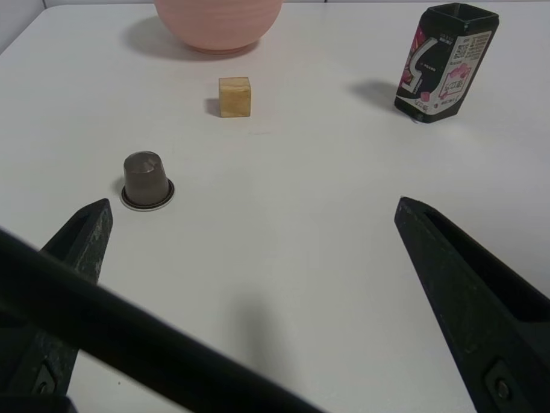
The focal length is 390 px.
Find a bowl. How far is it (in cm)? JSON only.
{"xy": [218, 26], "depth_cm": 37.2}
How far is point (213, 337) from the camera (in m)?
0.188
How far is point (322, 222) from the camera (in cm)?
24.2
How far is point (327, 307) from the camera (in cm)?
19.8
